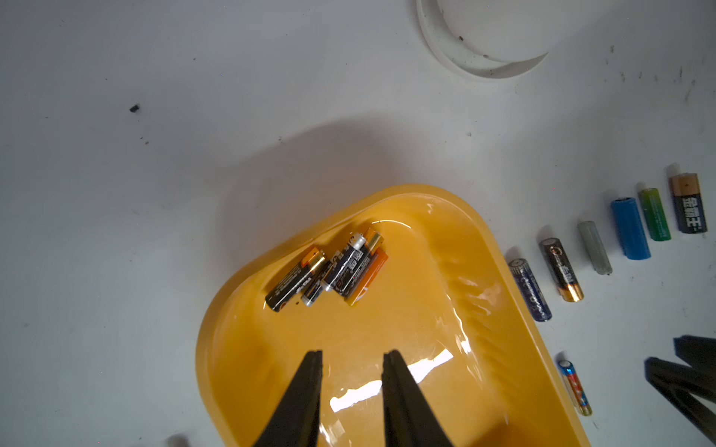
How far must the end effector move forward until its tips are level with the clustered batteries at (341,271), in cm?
Looks like 7.5 centimeters.
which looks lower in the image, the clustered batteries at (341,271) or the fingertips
The fingertips are lower in the image.
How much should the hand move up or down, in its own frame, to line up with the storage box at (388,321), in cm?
Shift 6.4 centimeters down.
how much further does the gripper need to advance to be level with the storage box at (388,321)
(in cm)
7.6 centimeters along the approach axis.
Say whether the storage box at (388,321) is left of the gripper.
Nope.
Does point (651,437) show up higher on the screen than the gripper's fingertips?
Nope.
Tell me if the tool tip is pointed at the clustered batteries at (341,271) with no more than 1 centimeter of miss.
Nope.
